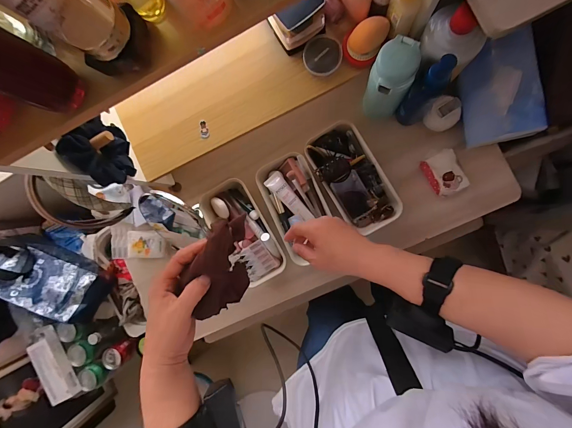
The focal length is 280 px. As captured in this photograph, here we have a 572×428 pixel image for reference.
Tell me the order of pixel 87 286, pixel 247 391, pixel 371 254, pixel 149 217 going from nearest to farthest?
pixel 371 254 < pixel 87 286 < pixel 149 217 < pixel 247 391

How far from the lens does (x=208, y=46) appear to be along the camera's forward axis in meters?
0.241

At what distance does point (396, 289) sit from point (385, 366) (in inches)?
4.82

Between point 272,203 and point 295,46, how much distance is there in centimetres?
26.1

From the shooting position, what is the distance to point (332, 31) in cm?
44.8

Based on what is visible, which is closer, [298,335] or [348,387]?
[348,387]

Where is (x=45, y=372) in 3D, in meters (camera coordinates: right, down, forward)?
(-0.599, 0.394, 0.701)

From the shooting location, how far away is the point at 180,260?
1.084ft

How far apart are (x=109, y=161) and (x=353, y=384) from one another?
1.466ft

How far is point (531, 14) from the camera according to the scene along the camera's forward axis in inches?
11.50

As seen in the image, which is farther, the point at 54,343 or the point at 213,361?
the point at 213,361

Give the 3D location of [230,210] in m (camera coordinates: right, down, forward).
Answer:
(-0.105, -0.007, 0.532)

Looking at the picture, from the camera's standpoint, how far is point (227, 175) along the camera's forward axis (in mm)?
589

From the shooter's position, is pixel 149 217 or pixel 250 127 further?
pixel 149 217

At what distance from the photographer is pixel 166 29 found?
0.242m

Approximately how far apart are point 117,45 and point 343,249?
301mm

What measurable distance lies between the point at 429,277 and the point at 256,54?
1.432 feet

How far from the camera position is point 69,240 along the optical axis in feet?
2.677

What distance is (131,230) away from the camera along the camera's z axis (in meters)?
0.581

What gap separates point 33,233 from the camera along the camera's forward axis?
0.795 meters

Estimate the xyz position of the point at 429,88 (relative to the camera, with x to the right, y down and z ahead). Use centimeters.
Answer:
(18.8, -16.4, 36.4)

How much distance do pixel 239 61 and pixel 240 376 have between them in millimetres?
1132

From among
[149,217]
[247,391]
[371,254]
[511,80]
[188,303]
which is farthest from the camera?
[247,391]
